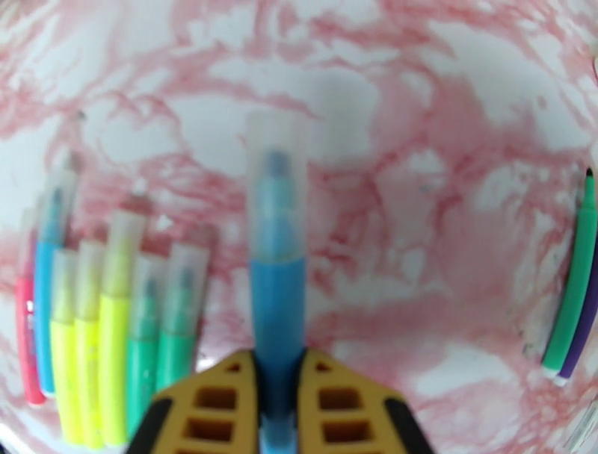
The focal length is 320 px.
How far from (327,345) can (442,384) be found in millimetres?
65

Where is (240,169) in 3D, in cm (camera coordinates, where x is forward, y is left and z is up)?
(12.2, 1.7, 1.8)

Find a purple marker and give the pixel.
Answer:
[581, 337]

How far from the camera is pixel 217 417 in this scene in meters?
0.056

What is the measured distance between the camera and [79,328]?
113mm

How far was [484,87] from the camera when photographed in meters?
0.117

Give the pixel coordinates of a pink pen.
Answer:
(27,350)

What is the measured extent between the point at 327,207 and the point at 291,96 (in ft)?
0.156

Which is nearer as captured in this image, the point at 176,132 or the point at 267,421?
the point at 267,421

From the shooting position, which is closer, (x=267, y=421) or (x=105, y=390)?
(x=267, y=421)

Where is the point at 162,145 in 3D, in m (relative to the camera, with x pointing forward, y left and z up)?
(0.124, 0.051, 0.030)

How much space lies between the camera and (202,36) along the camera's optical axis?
0.123 metres

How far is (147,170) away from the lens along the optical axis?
12.4 centimetres

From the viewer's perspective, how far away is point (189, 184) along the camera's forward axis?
0.404 ft

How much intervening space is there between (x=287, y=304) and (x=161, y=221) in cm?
7.3

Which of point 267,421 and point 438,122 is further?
point 438,122

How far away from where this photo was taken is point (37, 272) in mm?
114

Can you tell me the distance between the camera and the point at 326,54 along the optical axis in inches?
4.75

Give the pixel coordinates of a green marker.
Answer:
(572,292)

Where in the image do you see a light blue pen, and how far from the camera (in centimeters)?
[45, 313], 11.4 centimeters

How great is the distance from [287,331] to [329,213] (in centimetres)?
5.5
